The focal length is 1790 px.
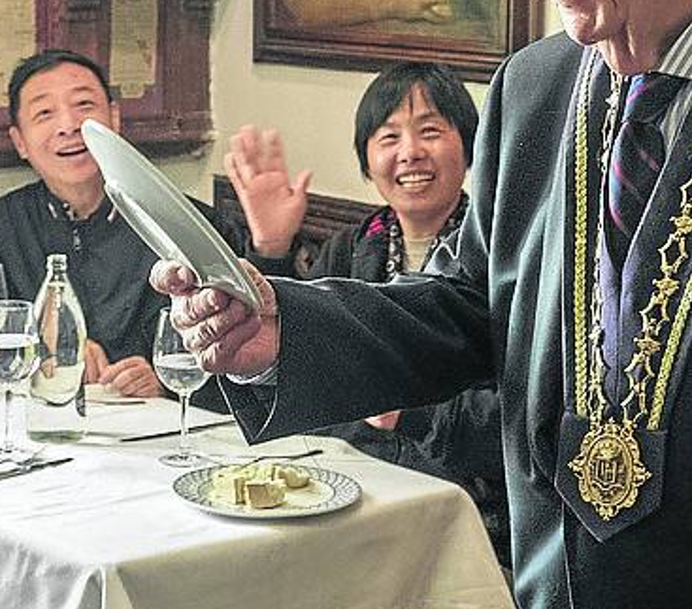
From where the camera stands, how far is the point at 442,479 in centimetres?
315

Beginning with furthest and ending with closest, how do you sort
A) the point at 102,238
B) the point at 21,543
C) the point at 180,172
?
1. the point at 180,172
2. the point at 102,238
3. the point at 21,543

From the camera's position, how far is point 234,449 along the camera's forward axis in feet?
10.7

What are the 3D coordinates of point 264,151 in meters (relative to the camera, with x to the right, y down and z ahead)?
(-0.13, -0.24, 2.77)

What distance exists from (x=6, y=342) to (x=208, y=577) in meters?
0.62

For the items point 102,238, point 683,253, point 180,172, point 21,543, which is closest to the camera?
point 683,253

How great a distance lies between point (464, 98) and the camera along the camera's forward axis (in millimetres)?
3684

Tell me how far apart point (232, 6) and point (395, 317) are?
3.14m

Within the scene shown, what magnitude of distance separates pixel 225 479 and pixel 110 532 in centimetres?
28

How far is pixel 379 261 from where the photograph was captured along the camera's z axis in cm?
369

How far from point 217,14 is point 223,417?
1919mm

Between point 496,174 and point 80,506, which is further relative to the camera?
point 80,506

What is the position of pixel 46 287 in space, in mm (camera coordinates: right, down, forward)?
(-532, -30, 3152)

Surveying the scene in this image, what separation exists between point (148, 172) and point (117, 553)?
3.17 feet

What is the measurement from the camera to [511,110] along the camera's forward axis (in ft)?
6.43

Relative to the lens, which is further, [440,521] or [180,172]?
[180,172]

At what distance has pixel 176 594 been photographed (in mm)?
2718

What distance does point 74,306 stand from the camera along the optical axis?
3.13m

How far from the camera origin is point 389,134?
3.65 meters

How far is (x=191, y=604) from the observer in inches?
108

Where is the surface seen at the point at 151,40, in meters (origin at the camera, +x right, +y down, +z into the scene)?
(-0.54, -0.73, 4.91)

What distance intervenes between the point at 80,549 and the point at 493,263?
100 centimetres

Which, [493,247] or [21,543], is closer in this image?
[493,247]
